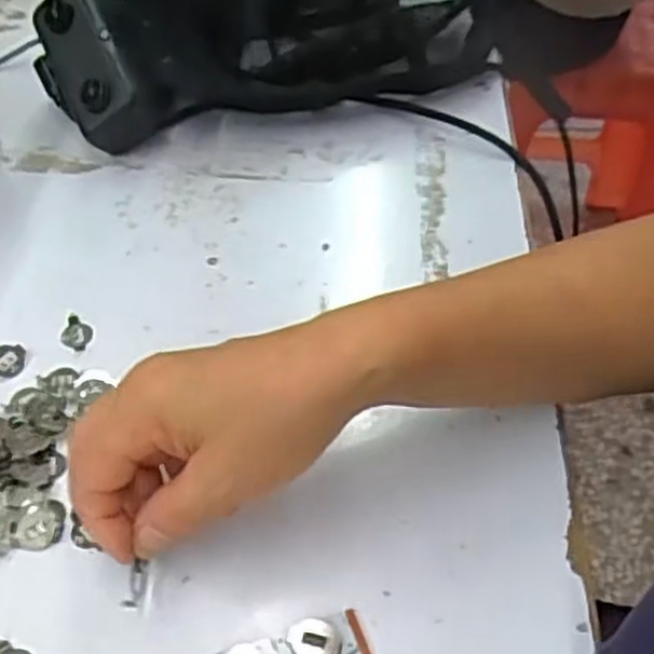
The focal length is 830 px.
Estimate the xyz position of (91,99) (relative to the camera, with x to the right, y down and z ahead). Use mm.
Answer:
(-139, -131, 506)

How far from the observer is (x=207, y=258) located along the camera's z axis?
472 millimetres

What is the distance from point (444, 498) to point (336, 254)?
16.1cm

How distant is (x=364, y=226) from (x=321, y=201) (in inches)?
1.33

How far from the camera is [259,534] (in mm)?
353

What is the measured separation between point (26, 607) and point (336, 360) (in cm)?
16.7

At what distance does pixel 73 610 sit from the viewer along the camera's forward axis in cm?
33.2

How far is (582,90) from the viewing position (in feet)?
3.70

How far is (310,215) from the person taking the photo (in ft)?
1.62

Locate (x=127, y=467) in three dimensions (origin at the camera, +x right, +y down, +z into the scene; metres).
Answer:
(-0.077, 0.055, 0.316)

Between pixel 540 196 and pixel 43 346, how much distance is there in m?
0.30

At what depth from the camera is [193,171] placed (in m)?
0.52

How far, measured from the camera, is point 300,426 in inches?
12.01

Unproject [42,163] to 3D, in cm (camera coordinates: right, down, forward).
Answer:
(-17.8, -10.0, 53.0)

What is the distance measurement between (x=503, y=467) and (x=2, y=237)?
0.31 m

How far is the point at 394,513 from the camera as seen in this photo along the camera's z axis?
0.36 meters

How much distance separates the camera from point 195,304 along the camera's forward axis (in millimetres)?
451
